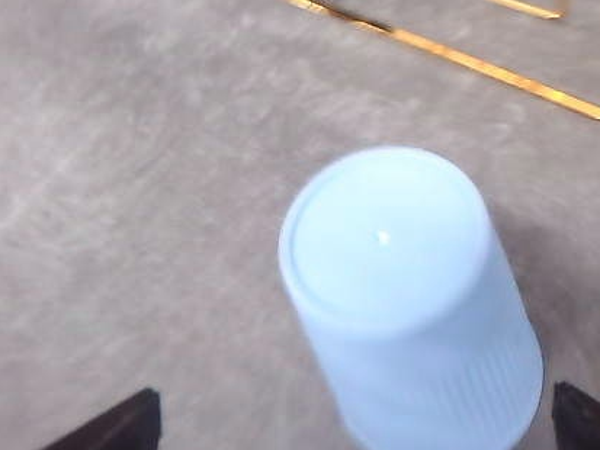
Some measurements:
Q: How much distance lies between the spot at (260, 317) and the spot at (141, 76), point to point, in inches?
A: About 7.2 in.
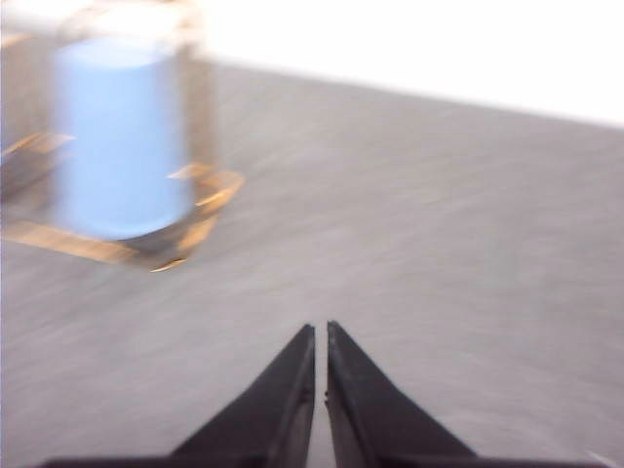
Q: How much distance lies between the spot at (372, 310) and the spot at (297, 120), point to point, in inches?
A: About 12.8 in.
